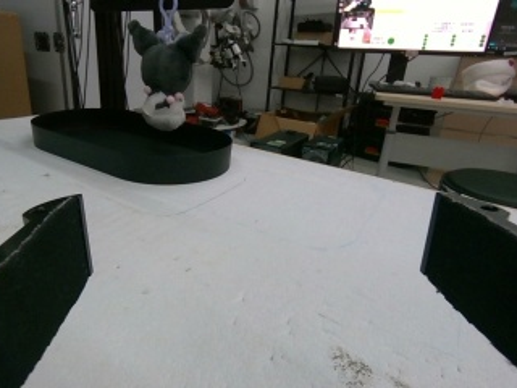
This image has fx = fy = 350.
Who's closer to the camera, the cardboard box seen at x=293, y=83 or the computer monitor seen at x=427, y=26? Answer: computer monitor
